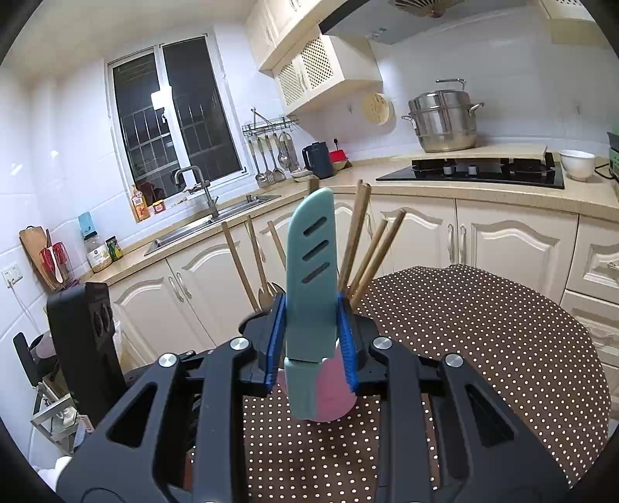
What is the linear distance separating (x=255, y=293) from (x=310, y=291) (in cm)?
119.1

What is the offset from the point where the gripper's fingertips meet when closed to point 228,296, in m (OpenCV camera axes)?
(-0.423, 0.263, 1.027)

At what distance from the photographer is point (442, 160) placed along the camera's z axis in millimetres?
800

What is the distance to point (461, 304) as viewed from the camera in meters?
0.319

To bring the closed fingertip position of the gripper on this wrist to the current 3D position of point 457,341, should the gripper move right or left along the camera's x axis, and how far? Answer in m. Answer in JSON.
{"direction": "right", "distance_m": 0.197}

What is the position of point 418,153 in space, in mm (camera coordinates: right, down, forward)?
(467, -368, 913)

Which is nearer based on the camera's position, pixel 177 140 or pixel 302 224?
pixel 302 224

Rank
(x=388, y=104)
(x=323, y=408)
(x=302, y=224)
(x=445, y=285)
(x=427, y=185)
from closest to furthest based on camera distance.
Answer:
(x=302, y=224), (x=323, y=408), (x=445, y=285), (x=427, y=185), (x=388, y=104)

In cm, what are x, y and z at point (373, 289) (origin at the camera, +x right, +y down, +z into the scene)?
(12.0, 9.8, 44.1)

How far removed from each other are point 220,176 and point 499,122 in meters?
1.816

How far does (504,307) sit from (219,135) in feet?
6.180

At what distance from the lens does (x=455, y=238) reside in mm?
681

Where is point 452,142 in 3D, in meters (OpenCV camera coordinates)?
(0.547, -0.373, 0.754)

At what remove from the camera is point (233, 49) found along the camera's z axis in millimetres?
1396

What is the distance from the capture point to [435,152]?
0.827 m

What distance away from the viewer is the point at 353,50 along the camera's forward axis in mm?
1062

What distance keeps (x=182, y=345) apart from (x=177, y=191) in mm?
1077

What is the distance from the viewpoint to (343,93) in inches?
54.25

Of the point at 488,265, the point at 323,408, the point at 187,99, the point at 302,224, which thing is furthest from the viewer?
the point at 187,99

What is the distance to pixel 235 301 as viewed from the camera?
117.9cm

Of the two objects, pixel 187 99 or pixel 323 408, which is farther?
pixel 187 99

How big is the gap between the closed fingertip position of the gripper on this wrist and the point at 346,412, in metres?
0.190

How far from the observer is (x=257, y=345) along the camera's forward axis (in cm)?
8.0

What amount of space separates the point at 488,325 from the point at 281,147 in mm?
1777

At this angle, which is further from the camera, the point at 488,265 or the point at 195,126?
the point at 195,126

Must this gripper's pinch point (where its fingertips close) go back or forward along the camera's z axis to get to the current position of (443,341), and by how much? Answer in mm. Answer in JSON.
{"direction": "forward", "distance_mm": 139}

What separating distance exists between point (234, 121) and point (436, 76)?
1.409m
